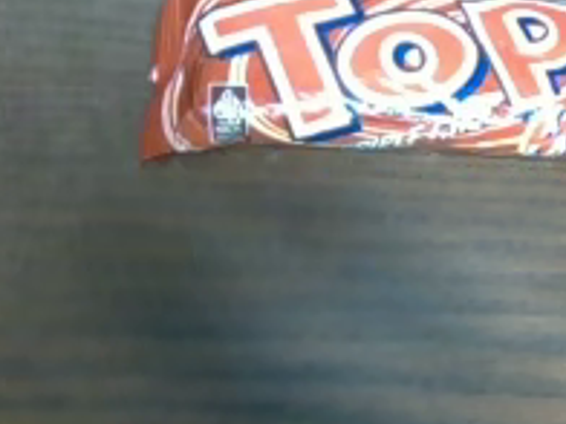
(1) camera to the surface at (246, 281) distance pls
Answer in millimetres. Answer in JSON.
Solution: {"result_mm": 203}
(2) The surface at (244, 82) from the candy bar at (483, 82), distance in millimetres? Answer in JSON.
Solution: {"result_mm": 54}
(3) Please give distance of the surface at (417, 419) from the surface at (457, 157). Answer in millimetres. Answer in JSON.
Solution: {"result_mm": 66}
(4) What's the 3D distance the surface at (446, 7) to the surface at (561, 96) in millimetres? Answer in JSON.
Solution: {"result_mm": 35}
